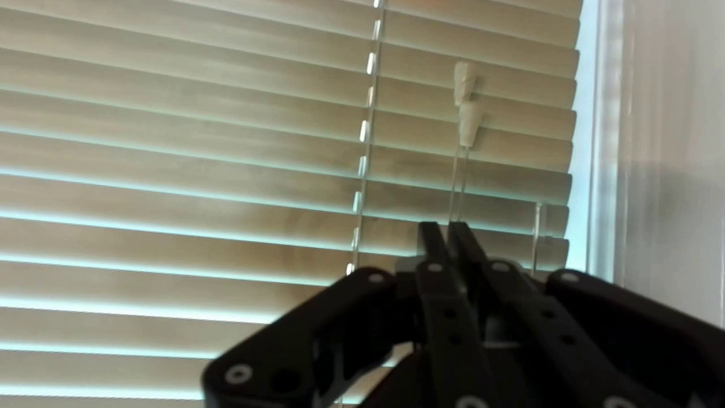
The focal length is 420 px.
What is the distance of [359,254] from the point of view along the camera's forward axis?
216 millimetres

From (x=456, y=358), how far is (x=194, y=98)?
7.10 inches

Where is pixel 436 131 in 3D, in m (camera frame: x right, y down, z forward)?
(0.040, -0.041, 0.229)

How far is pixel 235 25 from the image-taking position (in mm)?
211

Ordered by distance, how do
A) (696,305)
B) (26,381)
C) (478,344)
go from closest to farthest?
(478,344) → (26,381) → (696,305)

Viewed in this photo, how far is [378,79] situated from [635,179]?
0.16m

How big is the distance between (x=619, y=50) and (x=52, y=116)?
1.007 ft

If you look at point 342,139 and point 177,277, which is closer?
point 177,277

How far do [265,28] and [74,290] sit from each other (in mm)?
156

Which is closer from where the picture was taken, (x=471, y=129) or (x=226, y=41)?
(x=226, y=41)

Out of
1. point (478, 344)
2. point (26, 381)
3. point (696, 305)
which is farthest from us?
point (696, 305)

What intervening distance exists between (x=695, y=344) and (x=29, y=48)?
0.27 meters

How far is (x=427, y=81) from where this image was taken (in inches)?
9.08

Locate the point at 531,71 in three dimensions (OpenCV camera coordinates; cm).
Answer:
(9.8, -7.9, 24.4)

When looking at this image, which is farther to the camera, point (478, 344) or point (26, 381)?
point (26, 381)

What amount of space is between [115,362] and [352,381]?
13.7cm

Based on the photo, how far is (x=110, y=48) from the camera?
0.20 meters

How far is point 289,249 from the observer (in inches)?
8.24

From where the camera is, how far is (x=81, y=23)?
0.644 ft

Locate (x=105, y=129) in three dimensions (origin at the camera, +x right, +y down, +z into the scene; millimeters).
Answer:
(-122, -36, 196)

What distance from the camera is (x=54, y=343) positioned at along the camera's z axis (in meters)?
0.19

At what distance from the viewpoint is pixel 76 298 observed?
189 millimetres

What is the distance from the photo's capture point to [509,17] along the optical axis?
0.24 metres
